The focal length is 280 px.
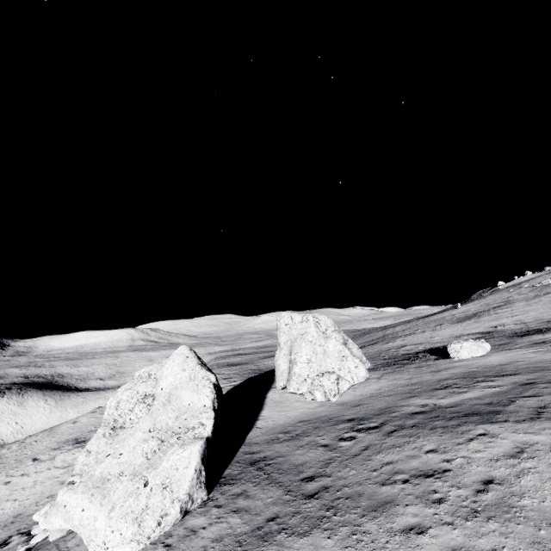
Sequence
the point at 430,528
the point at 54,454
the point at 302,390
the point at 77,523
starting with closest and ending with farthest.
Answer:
the point at 430,528, the point at 77,523, the point at 302,390, the point at 54,454

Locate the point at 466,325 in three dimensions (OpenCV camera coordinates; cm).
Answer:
(2382, 618, 3441)

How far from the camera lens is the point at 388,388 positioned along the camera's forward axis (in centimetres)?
1672

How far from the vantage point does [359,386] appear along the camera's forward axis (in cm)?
1888

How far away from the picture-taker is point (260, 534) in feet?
24.9

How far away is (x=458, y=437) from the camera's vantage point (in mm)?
8969

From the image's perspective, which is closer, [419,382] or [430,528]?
[430,528]

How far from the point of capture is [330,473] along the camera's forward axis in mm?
9586

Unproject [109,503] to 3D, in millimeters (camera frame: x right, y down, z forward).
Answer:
(-5442, 7478, 9047)

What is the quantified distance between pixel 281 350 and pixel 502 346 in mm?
16660

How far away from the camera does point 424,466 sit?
27.0 ft

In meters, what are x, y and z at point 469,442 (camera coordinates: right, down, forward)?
(6.03, 5.18, 8.56)

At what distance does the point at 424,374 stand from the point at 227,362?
1971 inches

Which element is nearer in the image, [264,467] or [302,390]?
[264,467]

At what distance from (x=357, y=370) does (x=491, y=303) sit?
42.8m

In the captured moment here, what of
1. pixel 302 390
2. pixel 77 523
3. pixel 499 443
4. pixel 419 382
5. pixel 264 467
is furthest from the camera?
pixel 302 390

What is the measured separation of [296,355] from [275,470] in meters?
8.50

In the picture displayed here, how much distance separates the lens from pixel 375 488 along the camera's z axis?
8031 mm

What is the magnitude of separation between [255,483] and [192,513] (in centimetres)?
229

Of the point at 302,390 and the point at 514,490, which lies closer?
the point at 514,490

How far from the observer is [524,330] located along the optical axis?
24938mm

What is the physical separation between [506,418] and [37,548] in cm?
1812

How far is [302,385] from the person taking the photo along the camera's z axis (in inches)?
740
